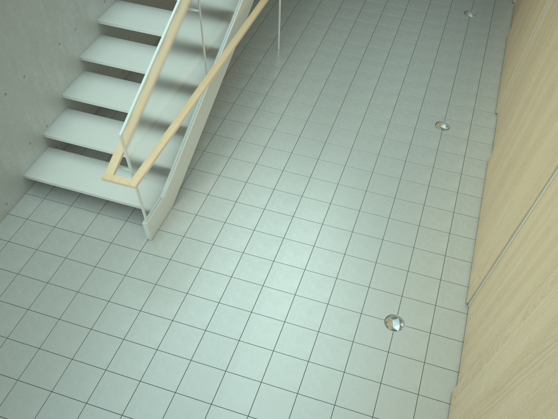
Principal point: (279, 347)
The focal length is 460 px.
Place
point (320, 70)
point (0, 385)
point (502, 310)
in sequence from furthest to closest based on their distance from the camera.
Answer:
point (320, 70) → point (0, 385) → point (502, 310)

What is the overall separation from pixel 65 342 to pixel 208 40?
3333 mm

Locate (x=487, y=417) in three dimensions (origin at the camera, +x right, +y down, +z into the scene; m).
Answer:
(1.30, 0.43, 2.88)

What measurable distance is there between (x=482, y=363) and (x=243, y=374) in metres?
1.88

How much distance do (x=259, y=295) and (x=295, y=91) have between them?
3.29 m

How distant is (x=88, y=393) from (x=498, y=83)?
21.2 feet

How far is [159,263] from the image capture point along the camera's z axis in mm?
4543

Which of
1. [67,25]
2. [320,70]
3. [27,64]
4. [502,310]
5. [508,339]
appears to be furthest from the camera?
[320,70]

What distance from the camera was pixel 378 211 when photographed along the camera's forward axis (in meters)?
4.97

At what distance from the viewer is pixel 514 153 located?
4.26 m

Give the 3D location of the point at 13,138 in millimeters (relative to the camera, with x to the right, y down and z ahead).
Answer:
(-2646, -2087, 4620)

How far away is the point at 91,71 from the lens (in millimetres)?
5417

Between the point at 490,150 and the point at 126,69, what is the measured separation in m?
4.28

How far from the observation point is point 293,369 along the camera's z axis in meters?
4.00

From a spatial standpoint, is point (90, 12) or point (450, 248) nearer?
point (450, 248)

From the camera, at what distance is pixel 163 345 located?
4085 mm

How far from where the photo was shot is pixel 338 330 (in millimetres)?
4209

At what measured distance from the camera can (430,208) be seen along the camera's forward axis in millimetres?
5014

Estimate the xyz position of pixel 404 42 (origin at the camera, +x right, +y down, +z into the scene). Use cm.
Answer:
(180, -440, 667)

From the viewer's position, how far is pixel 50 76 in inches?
191

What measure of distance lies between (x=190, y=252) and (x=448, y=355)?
2646 mm

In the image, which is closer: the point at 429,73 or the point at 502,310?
the point at 502,310

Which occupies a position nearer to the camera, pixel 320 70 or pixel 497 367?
pixel 497 367
